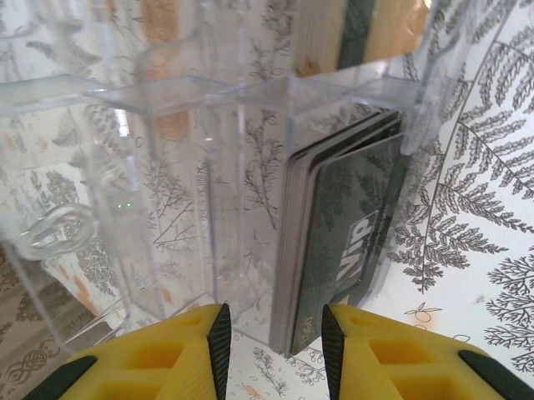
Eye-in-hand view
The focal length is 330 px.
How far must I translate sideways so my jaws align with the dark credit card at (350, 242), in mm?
right by 25
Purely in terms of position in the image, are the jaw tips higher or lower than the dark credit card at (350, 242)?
lower
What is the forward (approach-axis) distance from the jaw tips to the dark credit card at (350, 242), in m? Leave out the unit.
0.023
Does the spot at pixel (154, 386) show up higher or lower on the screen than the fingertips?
lower
